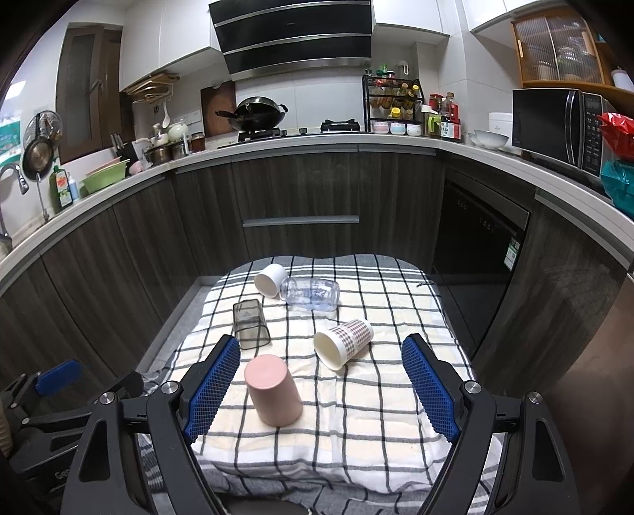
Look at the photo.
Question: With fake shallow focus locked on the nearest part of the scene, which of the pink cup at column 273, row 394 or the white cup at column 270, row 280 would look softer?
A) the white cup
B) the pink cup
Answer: A) the white cup

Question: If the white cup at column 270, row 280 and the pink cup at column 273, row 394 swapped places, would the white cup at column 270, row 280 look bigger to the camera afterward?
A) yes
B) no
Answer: A) yes

